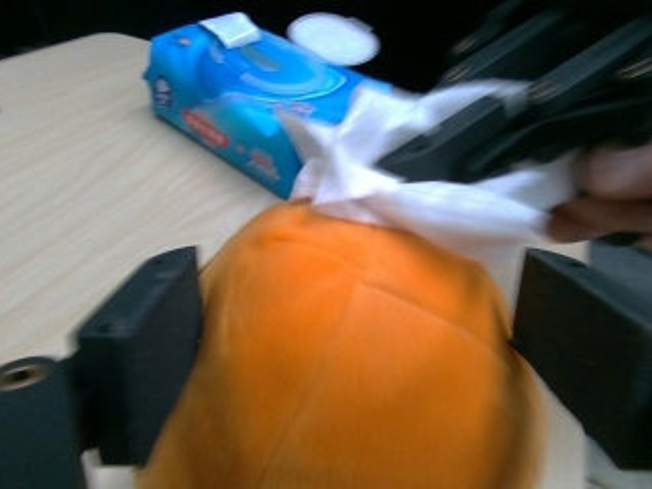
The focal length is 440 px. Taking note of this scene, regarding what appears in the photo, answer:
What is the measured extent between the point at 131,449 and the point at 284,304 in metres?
0.038

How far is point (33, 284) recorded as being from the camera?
246 mm

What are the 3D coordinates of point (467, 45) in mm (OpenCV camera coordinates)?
(49, -68, 152)

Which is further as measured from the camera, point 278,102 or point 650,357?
point 278,102

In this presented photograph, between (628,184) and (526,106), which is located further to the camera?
(628,184)

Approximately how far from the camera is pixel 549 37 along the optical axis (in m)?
0.141

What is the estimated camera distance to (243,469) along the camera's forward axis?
3.12 inches

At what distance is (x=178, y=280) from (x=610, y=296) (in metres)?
0.076

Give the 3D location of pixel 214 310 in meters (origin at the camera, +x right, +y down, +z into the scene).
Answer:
(-0.023, 0.014, 0.092)

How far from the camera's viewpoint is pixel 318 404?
7.9 cm

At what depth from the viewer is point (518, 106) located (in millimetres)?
115

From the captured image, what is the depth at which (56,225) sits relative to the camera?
28.4cm

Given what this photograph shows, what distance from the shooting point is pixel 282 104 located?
12.58 inches

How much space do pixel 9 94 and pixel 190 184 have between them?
0.235 meters

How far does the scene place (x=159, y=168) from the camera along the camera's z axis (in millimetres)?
345

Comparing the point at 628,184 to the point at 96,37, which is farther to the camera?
the point at 96,37

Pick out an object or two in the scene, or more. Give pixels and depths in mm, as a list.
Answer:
- wipe (418, 194): 103 mm

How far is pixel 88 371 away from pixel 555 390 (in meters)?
0.083
